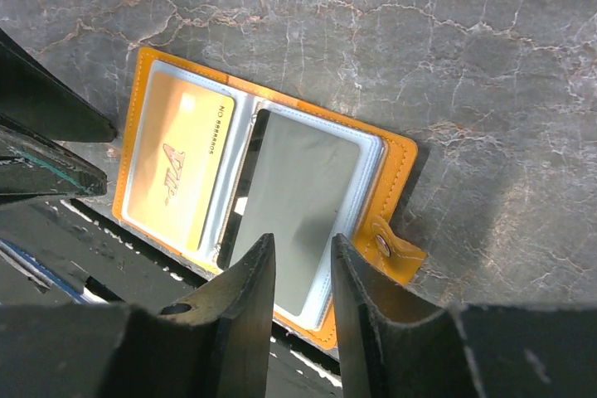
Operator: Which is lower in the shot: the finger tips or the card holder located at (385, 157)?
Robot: the finger tips
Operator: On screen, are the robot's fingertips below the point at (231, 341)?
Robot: no
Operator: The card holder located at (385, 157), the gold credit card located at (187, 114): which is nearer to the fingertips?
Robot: the card holder
